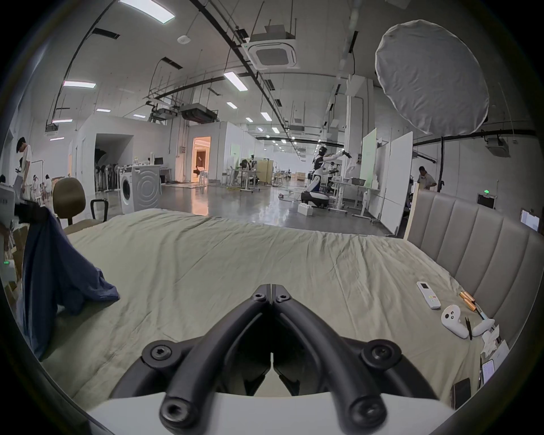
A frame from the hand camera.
Which has the lower depth value, point 225,187 or point 161,326?
Answer:
point 161,326
How much more remote from the camera is point 247,127 than point 187,196? Report lengths in m. No need to be exact.
Answer:
2.9
What is the distance between the camera and point 219,249? Report lengths in m. No need to be exact.
Answer:
0.6
I'd like to know the distance between point 161,326 and point 375,328. Report lengths in m. No need to be exact.
Answer:
0.5
